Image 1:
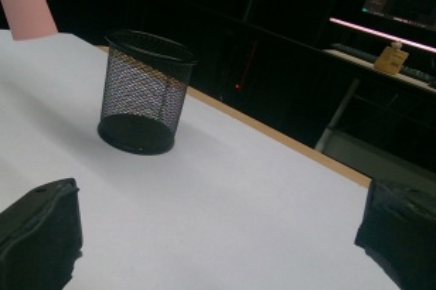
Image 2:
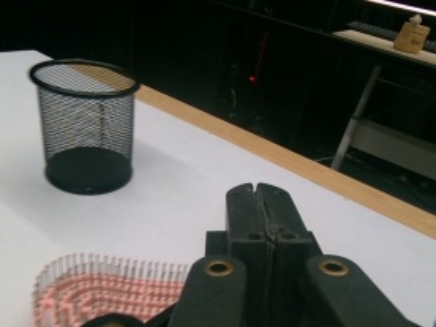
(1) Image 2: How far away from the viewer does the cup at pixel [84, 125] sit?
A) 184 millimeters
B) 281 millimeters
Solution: B)
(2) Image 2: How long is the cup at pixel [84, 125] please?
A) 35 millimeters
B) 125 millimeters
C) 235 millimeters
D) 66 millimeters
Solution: B)
